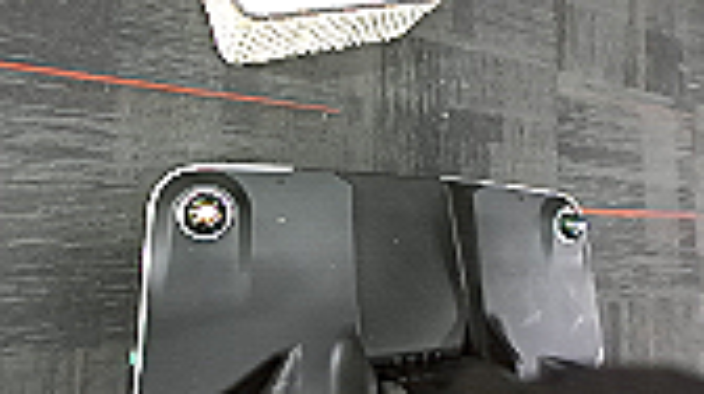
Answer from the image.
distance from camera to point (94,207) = 597 mm
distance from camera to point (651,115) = 1176 mm
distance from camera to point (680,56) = 1260 mm
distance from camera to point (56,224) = 577 mm
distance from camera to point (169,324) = 376 mm
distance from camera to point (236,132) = 689 mm
